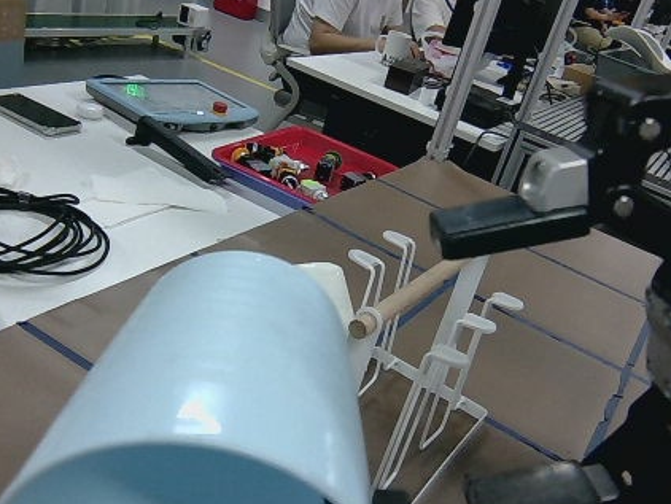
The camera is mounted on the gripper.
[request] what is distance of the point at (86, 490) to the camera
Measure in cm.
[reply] 15.2
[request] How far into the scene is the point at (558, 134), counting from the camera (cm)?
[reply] 188.0
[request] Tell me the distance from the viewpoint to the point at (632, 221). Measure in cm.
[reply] 18.7
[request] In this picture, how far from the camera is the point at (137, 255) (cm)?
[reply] 96.2
